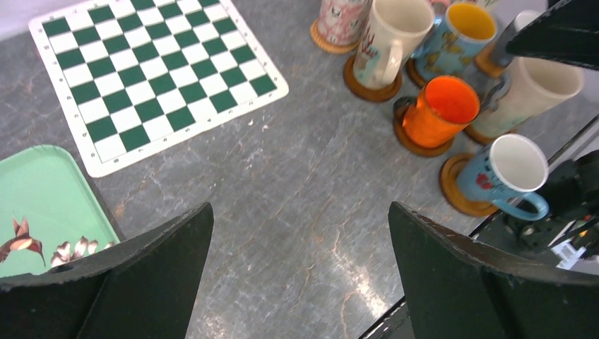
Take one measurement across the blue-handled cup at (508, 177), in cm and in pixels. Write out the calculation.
True span ≈ 10.8 cm
Opposite edges: (497, 207), (524, 137)
Span in the image = sqrt((524 - 497)^2 + (207 - 137)^2) = 75 px
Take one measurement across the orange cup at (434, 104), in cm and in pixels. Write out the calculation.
True span ≈ 8.5 cm
Opposite edges: (424, 87), (453, 135)
Span in the image = sqrt((453 - 424)^2 + (135 - 87)^2) = 56 px
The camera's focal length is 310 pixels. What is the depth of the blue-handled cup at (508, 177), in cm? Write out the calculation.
Depth = focal length * true span / span in the image = 310 * 10.8 / 75 = 44.6 cm
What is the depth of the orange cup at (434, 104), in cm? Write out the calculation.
Depth = focal length * true span / span in the image = 310 * 8.5 / 56 = 47.1 cm
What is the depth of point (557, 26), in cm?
22.2
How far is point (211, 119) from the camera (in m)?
0.493
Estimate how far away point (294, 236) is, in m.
0.444
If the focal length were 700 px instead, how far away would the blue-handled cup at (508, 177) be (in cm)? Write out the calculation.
Depth = focal length * true span / span in the image = 700 * 10.8 / 75 = 100.8 cm
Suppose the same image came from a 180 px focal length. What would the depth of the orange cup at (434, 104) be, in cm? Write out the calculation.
Depth = focal length * true span / span in the image = 180 * 8.5 / 56 = 27.3 cm
